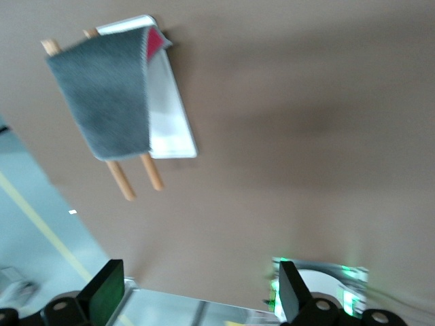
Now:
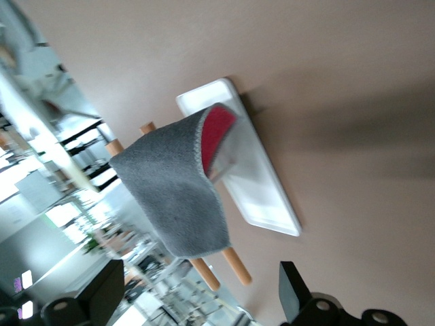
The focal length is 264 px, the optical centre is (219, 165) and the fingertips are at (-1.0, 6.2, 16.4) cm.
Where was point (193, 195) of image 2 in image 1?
[127, 98]
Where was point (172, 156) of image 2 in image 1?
[122, 53]
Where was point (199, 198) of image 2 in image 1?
[132, 101]
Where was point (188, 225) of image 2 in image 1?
[120, 127]
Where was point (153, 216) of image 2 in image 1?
[86, 118]
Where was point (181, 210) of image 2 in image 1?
[116, 112]
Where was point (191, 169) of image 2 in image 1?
[137, 67]
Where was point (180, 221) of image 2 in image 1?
[113, 121]
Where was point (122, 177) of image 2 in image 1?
[61, 74]
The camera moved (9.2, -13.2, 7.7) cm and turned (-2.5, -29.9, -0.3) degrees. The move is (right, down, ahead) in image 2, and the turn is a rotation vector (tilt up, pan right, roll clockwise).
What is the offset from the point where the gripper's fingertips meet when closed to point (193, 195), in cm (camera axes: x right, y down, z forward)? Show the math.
Same point in image 1: (127, 98)
Lens distortion: small
With the camera's turn undone = (127, 98) rotated by (2.5, 29.9, 0.3) degrees = (269, 88)
Shift in y = 88 - 195 = -107 px
Pixels from centre = 88 - 165 = -77 px
Depth = (focal length × move down - pixels from centre × move ahead) / shift = (264 × (-13.2) - (-77) × 7.7) / (-107) = (-3484.8 - (-592.9)) / (-107) = -2891.9 / (-107) = 27.0 cm
Right of the camera = (x - centre x) × depth / focal length = (193 - 219) × 27.0 / 264 = -2.7 cm
Down from the camera = (y - centre y) × depth / focal length = (195 - 165) × 27.0 / 264 = 3.1 cm
Offset = (right, down, depth) - fingertips = (-2.7, 3.1, 27.0) - (-1.0, 6.2, 16.4) = (-1.7, -3.1, 10.6) cm
Between the fingers? no
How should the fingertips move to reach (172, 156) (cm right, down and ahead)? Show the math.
Same point in image 1: (122, 53)
Lens distortion: small
With the camera's turn undone = (122, 53) rotated by (2.5, 29.9, 0.3) degrees = (264, 45)
Shift in y = 45 - 156 = -111 px
Pixels from centre = 45 - 165 = -120 px
Depth = (focal length × move down - pixels from centre × move ahead) / shift = (264 × (-13.2) - (-120) × 7.7) / (-111) = (-3484.8 - (-924)) / (-111) = -2560.8 / (-111) = 23.1 cm
Right of the camera = (x - centre x) × depth / focal length = (172 - 219) × 23.1 / 264 = -4.1 cm
Down from the camera = (y - centre y) × depth / focal length = (156 - 165) × 23.1 / 264 = -0.8 cm
Offset = (right, down, depth) - fingertips = (-4.1, -0.8, 23.1) - (-1.0, 6.2, 16.4) = (-3.1, -7.0, 6.7) cm
Between the fingers? no
